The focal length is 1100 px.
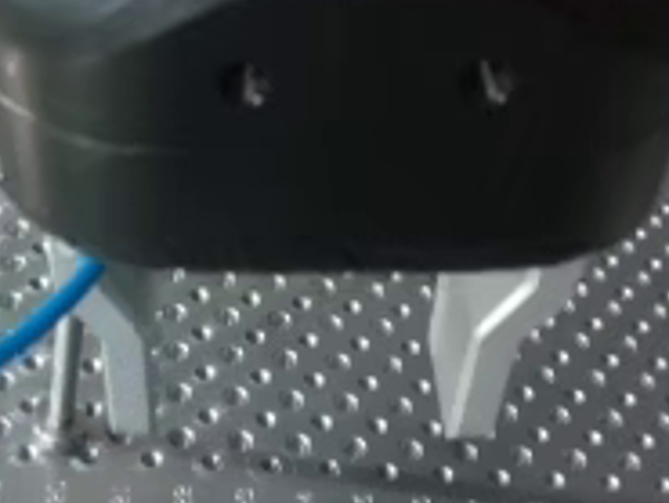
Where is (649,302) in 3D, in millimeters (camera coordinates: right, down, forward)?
(129, 22, 472)

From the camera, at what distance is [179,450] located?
35.3 centimetres

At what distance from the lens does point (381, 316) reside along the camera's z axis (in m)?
0.427

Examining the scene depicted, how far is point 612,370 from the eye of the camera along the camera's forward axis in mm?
433

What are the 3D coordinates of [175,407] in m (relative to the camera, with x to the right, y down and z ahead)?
(-0.054, 0.053, 0.366)

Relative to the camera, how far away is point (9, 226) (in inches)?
16.48

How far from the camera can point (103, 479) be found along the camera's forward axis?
1.105 feet

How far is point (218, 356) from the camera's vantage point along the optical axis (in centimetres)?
39.0

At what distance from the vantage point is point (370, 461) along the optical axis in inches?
14.55

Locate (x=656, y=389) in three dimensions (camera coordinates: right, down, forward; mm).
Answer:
(122, 53, 432)

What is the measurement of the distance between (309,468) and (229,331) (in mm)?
67

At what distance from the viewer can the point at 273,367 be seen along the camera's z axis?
1.288 feet

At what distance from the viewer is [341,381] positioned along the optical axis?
394mm

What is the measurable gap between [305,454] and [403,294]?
9.7cm
